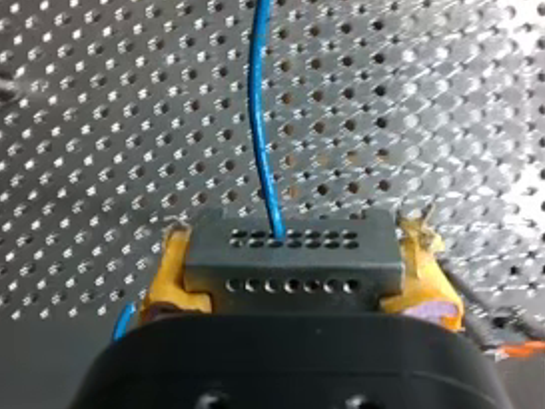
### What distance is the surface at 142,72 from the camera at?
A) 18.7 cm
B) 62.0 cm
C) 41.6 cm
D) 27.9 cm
C

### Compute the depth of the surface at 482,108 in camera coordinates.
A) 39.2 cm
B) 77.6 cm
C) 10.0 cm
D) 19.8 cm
A

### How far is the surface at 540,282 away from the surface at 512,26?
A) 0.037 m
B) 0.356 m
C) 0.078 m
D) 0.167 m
D

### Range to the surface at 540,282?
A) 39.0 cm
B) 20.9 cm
A

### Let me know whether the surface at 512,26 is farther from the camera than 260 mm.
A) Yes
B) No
A

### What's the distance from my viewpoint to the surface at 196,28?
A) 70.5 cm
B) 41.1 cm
B

